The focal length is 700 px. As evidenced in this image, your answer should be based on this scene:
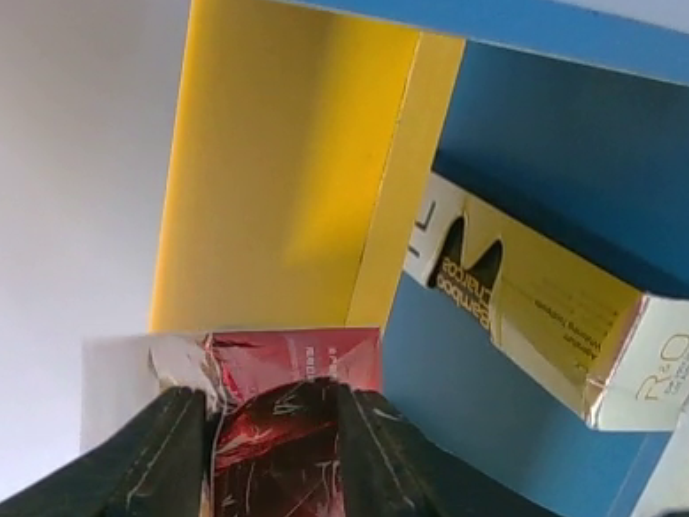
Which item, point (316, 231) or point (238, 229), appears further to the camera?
point (238, 229)

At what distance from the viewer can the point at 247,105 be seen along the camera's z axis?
0.25m

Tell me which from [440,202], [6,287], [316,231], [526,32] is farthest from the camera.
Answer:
[6,287]

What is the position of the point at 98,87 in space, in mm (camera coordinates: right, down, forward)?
(-150, -104, 419)

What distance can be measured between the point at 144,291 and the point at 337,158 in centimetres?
35.8

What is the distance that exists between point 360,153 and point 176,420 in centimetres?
8.8

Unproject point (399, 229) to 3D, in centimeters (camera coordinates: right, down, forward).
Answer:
(1.3, -0.7, 17.2)

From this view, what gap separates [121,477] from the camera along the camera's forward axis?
8.7cm

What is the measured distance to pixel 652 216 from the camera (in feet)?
0.85

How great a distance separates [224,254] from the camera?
0.26 meters

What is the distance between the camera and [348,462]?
0.324ft

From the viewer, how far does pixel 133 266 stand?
1.611 ft

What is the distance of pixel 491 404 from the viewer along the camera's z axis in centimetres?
32.5

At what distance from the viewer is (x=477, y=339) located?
0.34 m

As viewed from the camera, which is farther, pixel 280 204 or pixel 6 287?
pixel 6 287

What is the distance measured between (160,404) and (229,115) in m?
0.17

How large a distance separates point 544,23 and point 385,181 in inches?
1.96

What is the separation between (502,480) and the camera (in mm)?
313

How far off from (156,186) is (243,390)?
0.36 metres

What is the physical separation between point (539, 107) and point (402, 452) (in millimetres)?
244

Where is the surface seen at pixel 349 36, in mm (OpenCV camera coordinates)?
(1, -57, 183)

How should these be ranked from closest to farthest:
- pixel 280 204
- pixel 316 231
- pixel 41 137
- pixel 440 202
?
1. pixel 316 231
2. pixel 280 204
3. pixel 440 202
4. pixel 41 137

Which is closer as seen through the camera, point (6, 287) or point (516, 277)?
point (516, 277)
